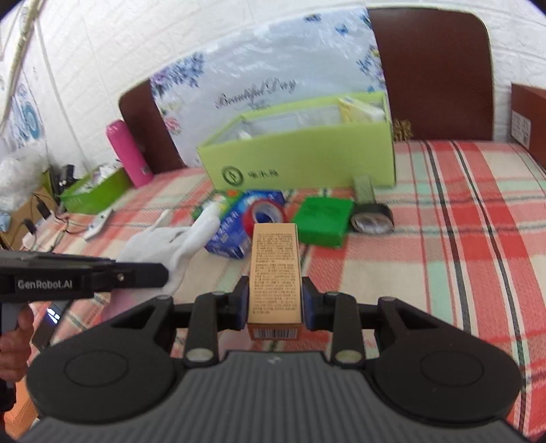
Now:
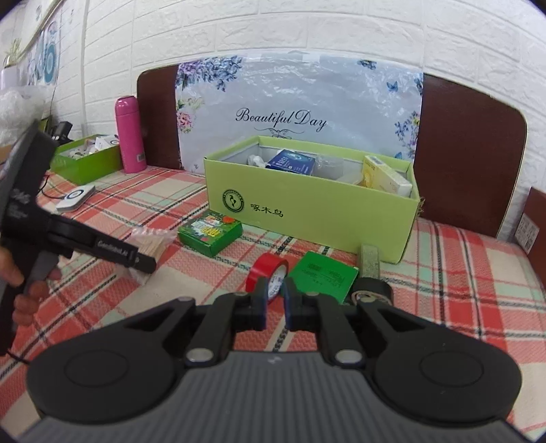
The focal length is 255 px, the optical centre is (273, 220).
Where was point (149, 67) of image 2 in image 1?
[125, 90]
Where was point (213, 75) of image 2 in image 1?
[183, 76]
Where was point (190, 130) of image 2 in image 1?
[181, 130]
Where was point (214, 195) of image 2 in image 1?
[215, 176]
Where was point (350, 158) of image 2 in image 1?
[327, 106]
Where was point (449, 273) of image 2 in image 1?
[448, 183]
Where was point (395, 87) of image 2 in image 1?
[344, 29]
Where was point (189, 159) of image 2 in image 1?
[189, 156]
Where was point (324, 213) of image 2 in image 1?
[311, 160]
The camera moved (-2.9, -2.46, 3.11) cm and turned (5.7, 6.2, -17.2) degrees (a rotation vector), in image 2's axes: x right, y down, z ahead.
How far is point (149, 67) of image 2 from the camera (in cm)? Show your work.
Match in image 1: (125, 90)
Lens distortion: too large to triangulate
Estimated depth: about 51.0 cm
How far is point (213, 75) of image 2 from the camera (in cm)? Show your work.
Match in image 1: (183, 76)
Lens distortion: too large to triangulate
Estimated depth: about 43.5 cm
